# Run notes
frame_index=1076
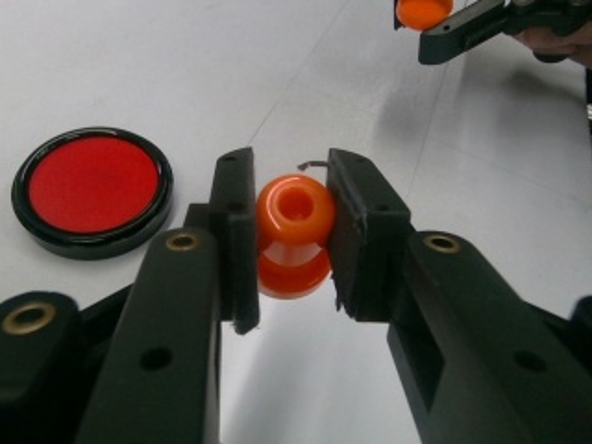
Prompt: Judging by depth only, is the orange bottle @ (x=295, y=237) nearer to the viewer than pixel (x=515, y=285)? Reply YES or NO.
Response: YES.

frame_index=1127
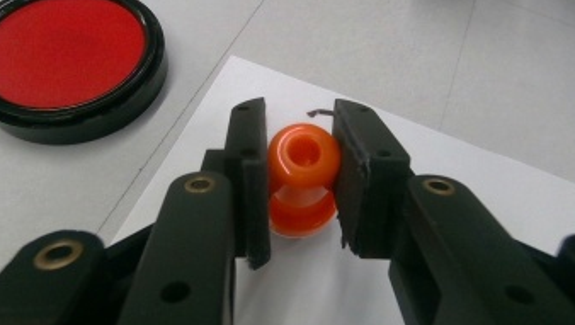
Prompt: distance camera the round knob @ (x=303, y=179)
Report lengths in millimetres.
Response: Approximately 94 mm.

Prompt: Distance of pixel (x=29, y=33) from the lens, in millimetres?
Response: Approximately 130 mm.

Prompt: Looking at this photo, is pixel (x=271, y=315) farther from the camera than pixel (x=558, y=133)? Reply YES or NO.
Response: NO.

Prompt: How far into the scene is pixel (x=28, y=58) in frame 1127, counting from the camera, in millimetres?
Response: Approximately 125 mm.

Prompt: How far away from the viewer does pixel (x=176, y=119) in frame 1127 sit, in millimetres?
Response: Approximately 135 mm.

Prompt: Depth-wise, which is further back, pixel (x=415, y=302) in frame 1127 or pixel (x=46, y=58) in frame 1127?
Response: Pixel (x=46, y=58) in frame 1127.

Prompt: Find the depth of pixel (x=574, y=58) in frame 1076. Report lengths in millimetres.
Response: Approximately 295 mm.

